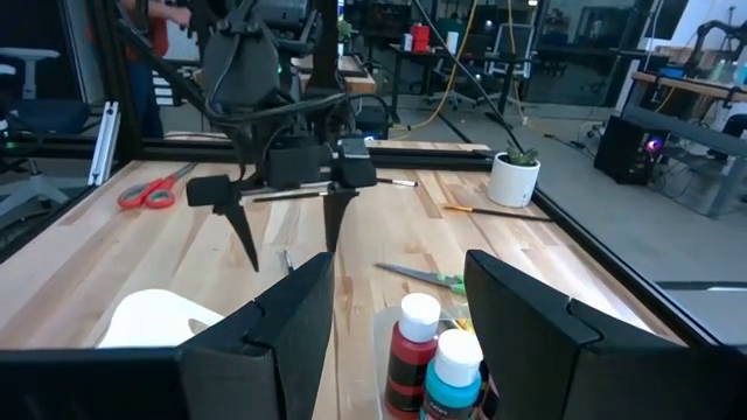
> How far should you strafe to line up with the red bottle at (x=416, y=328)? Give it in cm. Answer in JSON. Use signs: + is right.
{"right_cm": 1.7}
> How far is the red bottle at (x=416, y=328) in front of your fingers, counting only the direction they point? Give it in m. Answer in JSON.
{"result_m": 0.107}
